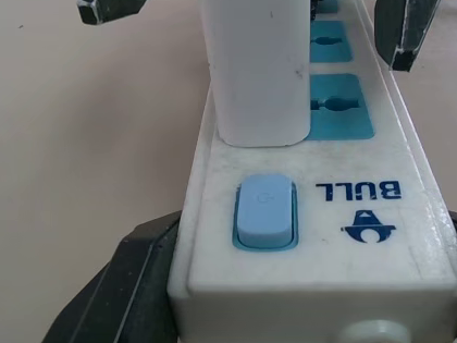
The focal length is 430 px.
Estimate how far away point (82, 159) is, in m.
0.155
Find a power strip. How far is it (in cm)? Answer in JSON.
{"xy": [355, 247], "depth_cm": 8.4}
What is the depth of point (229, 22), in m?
0.089
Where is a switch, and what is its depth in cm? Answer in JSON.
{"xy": [266, 211], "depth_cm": 8.8}
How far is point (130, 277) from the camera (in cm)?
7.2
